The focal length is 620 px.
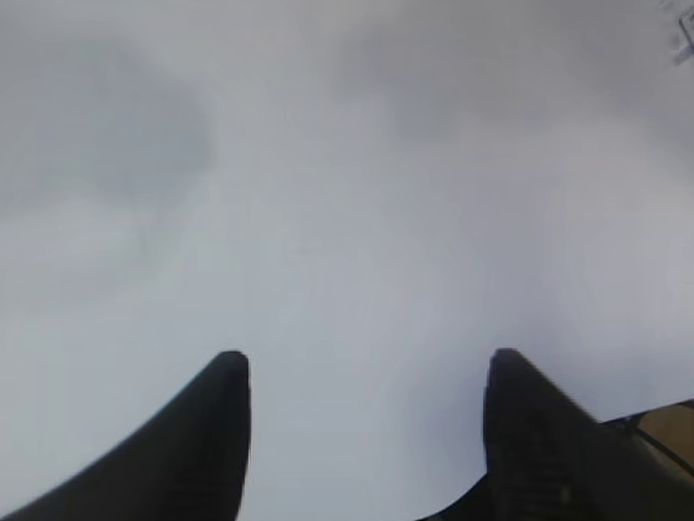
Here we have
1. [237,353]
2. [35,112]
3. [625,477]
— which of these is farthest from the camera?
[35,112]

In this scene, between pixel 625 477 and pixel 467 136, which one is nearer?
pixel 625 477

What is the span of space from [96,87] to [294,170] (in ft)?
0.25

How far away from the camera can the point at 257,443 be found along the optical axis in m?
0.26

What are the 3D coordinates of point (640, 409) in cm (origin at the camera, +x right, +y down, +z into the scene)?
(14.1, 7.1, 30.0)

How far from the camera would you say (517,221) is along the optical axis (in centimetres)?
26.4

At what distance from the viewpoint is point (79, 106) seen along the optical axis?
218 millimetres

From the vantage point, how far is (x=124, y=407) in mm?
245

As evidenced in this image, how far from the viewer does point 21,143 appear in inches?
8.53

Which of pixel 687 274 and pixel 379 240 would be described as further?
pixel 687 274

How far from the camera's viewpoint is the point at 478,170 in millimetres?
255

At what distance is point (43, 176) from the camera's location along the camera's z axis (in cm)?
22.0

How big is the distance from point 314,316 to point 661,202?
0.539 ft

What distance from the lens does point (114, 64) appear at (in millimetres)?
217

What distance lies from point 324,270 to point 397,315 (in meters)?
0.04

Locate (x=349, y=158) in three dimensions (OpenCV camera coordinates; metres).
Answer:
(0.001, -0.040, 0.242)

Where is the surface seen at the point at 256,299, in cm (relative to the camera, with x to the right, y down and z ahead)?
(-3.6, 1.5, 24.7)

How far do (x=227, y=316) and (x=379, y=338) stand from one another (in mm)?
64

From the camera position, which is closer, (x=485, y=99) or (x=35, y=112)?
(x=35, y=112)

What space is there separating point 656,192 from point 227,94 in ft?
0.63

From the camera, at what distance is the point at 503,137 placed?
25.4cm

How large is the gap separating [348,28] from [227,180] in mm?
73

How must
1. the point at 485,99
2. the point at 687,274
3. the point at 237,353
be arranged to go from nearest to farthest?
the point at 237,353 < the point at 485,99 < the point at 687,274
